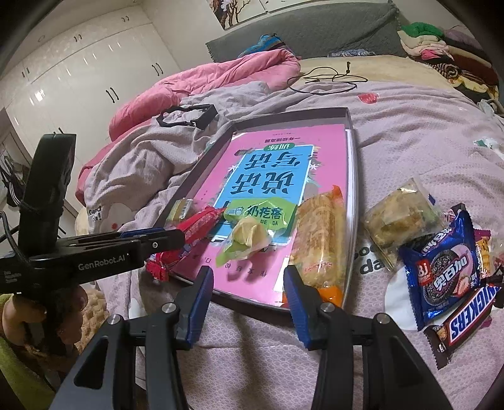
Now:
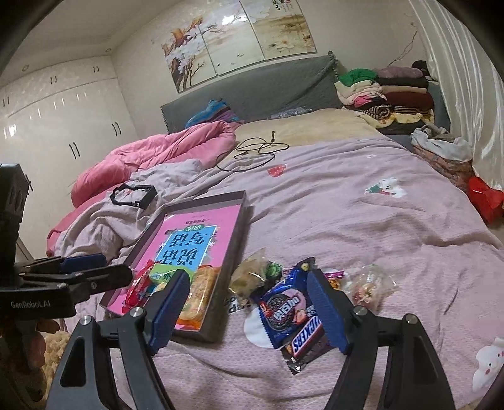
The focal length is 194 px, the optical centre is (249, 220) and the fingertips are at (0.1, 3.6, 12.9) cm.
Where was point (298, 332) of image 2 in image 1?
[458, 309]
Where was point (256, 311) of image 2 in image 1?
[403, 273]
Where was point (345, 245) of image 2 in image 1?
[482, 198]
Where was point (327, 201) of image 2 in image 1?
[443, 141]
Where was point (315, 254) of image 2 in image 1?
[460, 201]
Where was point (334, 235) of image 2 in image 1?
[471, 182]
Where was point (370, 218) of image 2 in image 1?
[494, 174]
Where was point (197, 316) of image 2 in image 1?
[324, 277]
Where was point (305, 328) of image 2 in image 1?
[470, 304]
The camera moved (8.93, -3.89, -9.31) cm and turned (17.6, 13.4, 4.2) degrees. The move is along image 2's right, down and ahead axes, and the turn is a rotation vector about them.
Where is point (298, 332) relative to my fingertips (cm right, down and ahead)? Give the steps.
Match in image 1: (458, 309)
Lens distortion: too large to triangulate
Depth ≈ 17.1 cm
Right of the camera ≈ 4.9 cm
Down from the camera ≈ 11.5 cm
Offset = (right, down, depth) − fingertips = (4.9, 11.5, 17.1) − (0.1, 3.6, 12.9) = (4.8, 7.9, 4.2) cm
Between the fingers? no
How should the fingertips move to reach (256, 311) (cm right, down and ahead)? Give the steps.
Match in image 1: (403, 273)
Lens distortion: too large to triangulate
Depth ≈ 21.5 cm
Right of the camera ≈ 0.8 cm
Down from the camera ≈ 10.9 cm
Offset = (right, down, depth) − fingertips = (0.8, 10.9, 21.5) − (0.1, 3.6, 12.9) = (0.7, 7.3, 8.6) cm
Between the fingers? no
